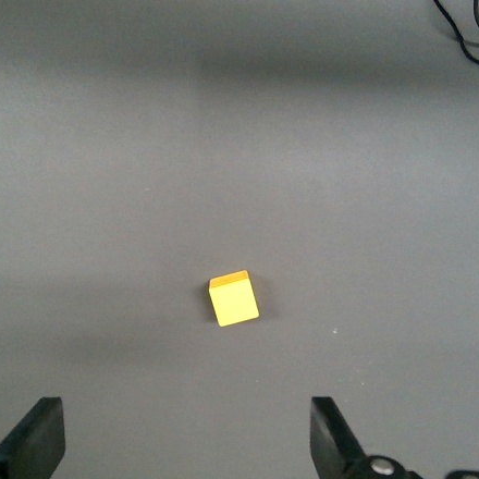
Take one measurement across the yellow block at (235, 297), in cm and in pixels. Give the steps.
True size ≈ 5.1 cm
Edges: (212, 304), (253, 293)
Size in pixels = √((253 - 212)² + (304 - 293)²) = 42 px
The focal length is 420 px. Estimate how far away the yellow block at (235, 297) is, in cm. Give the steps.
Distance = focal length × true size / size in pixels = 420 × 5.1 / 42 = 51.0 cm
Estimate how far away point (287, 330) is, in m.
0.56
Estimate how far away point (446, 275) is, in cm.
54.7
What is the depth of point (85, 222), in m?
0.54
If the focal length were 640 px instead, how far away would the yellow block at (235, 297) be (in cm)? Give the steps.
Distance = focal length × true size / size in pixels = 640 × 5.1 / 42 = 77.7 cm
